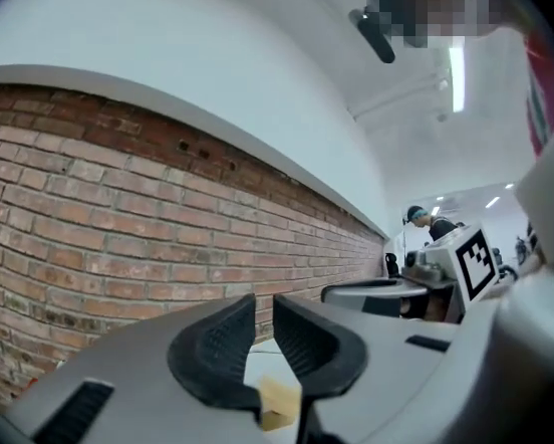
**Question:** Please tell me the depth of the spot at pixel <370, 113> as seen from the camera. Report lengths in centimetres.
**Answer:** 156.8

**Question:** What's the distance from my viewpoint to the spot at pixel <204, 189> (centimetres)?
**Answer:** 47.9

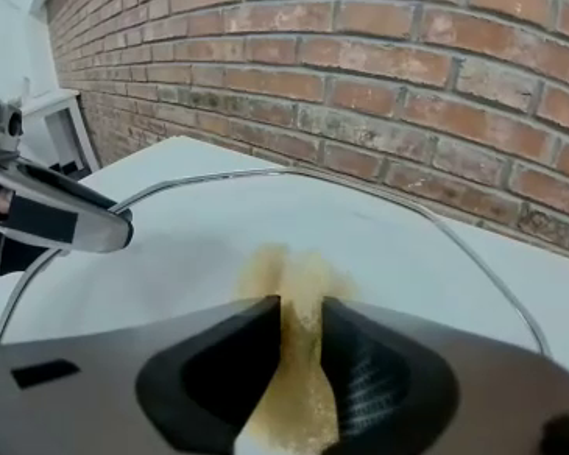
**Question:** Please tell me the depth of the spot at pixel <98, 77> as seen from the camera. Report lengths in centimetres.
**Answer:** 78.2

**Question:** What's the distance from my viewpoint to the spot at pixel <84, 120> (centimetres)?
**Answer:** 118.5

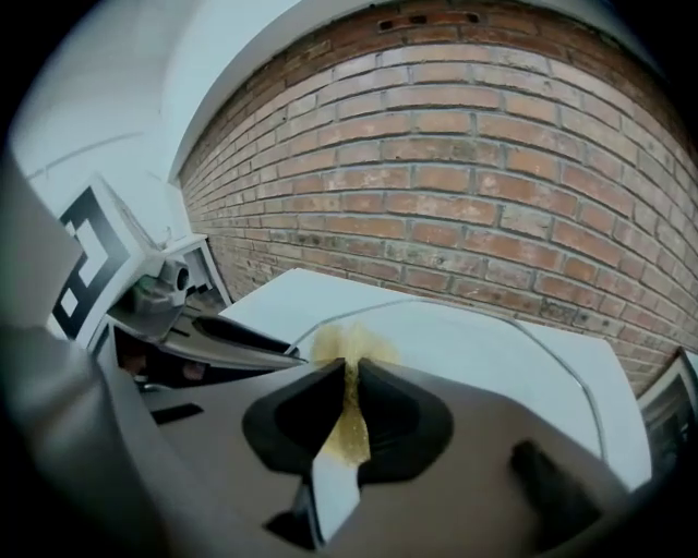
**Question:** Please tell me the depth of the yellow sponge at <349, 365> as seen from the camera. Report lengths in centimetres.
**Answer:** 10.9

**Question:** What's the distance from my viewpoint to the spot at pixel <363, 277> (centimetres)?
**Answer:** 49.7

